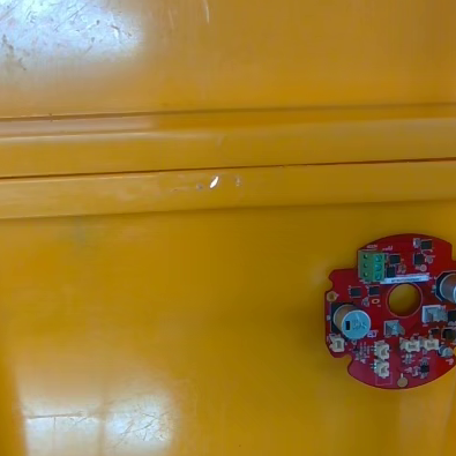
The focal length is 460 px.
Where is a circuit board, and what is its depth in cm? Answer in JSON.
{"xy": [364, 315], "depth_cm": 23.9}
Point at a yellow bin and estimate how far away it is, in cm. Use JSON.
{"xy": [146, 193], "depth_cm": 17.3}
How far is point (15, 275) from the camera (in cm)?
24.6
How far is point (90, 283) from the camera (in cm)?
25.0
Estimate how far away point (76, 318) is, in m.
0.257
